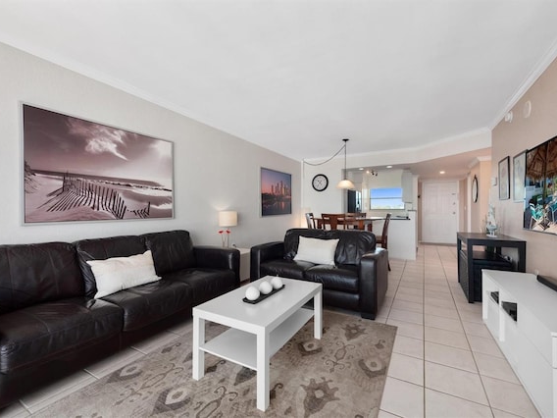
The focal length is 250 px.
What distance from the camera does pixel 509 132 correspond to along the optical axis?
9.89ft

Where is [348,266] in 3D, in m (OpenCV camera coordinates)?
(0.83, 0.67, 2.93)

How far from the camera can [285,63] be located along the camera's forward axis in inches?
88.3

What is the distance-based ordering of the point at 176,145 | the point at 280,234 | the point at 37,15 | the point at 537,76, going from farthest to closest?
the point at 280,234 > the point at 176,145 > the point at 537,76 > the point at 37,15

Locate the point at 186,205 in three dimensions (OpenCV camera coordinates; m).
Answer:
(-1.23, -0.05, 3.40)

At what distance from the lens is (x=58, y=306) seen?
1776mm

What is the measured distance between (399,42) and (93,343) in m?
3.12

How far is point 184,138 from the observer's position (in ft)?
11.1

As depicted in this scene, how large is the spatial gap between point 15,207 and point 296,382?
2.53 meters

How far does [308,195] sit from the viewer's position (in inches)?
256

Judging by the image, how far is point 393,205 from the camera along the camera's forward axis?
696 cm

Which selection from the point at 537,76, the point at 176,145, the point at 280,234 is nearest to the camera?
the point at 537,76

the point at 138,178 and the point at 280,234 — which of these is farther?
the point at 280,234

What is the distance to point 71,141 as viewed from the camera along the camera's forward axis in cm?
233

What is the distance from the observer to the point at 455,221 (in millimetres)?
7285

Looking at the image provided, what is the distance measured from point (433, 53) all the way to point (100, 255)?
11.0 feet

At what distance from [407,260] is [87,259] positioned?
5.46 metres

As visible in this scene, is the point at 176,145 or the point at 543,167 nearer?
the point at 543,167

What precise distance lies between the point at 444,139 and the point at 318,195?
2.90 m

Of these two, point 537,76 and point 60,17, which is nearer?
point 60,17

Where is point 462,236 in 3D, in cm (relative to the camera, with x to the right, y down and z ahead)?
(238, 36, 319)

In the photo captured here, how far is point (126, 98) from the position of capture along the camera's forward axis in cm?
276

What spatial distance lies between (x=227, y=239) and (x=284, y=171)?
2436 mm
